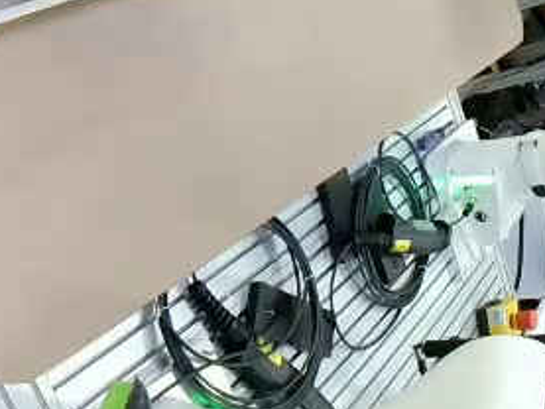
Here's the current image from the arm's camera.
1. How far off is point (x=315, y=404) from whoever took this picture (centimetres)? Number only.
80.8
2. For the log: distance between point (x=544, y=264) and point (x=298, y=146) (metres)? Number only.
1.696
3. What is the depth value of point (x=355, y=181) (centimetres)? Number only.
99.0
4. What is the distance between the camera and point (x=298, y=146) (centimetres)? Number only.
67.4
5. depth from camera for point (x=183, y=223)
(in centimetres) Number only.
55.0
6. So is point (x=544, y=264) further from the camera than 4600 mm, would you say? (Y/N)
N
